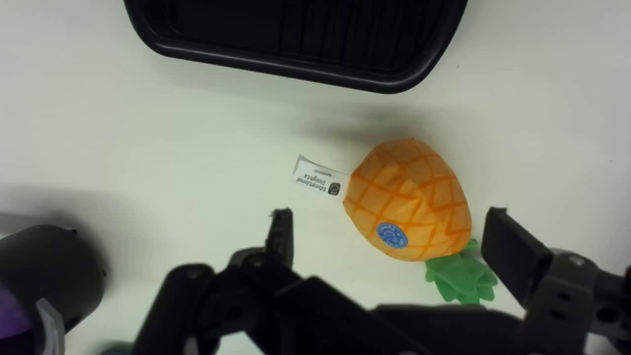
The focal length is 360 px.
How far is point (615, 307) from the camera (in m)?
0.110
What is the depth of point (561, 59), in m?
0.272
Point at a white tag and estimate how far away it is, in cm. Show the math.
Position in the image: (318, 178)
Opposite edges: (315, 192), (325, 167)
Size in pixels = sqrt((325 - 315)^2 + (192 - 167)^2) = 27 px
Physical size: about 2.5 cm
Depth = focal length * physical size / size in pixels = 360 * 2.5 / 27 = 33.3 cm
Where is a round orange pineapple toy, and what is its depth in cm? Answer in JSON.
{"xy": [406, 207], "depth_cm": 22.1}
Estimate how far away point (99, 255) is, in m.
0.387
